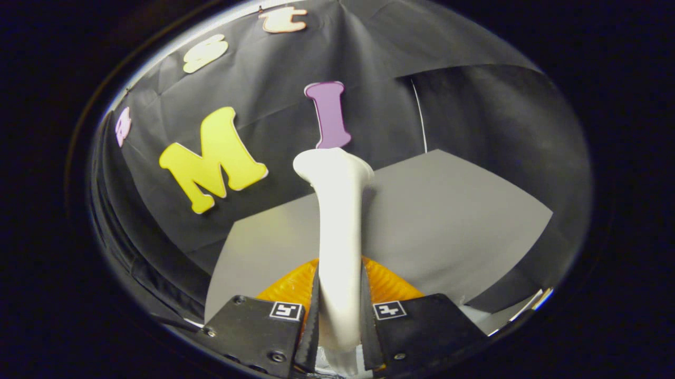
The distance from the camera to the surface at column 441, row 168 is 0.294 metres.
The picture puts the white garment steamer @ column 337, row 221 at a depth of 0.138 metres.
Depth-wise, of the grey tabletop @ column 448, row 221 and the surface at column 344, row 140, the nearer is the grey tabletop @ column 448, row 221.
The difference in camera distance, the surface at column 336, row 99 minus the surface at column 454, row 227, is 0.345 metres.
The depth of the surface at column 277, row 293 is 0.079 metres.
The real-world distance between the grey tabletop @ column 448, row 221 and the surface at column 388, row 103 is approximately 0.531 metres.
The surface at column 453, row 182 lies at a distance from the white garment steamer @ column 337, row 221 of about 0.222 metres.
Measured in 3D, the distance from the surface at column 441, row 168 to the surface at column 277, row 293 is 0.342 metres.
